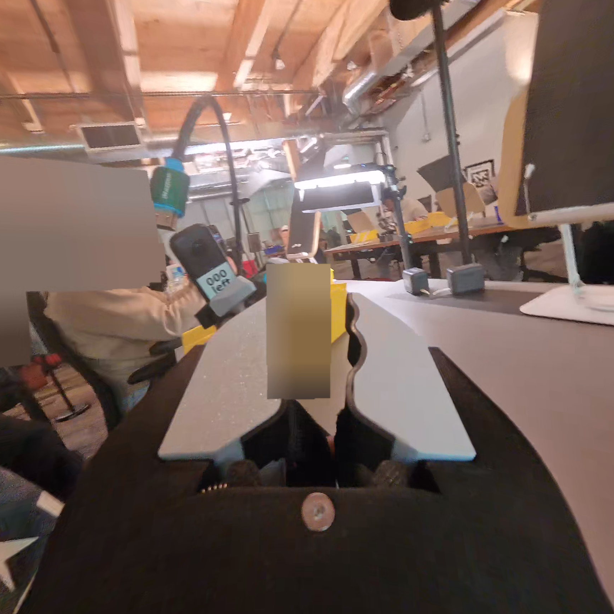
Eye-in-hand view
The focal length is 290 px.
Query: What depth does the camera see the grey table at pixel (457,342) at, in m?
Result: Around 0.457 metres.
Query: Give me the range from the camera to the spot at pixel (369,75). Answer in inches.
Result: Around 148.6 inches.
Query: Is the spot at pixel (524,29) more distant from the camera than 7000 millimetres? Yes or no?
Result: No.
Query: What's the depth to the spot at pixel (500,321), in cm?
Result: Around 49.3 centimetres.
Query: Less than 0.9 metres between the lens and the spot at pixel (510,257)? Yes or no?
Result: No.
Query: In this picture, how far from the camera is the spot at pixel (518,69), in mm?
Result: Around 3889 millimetres.
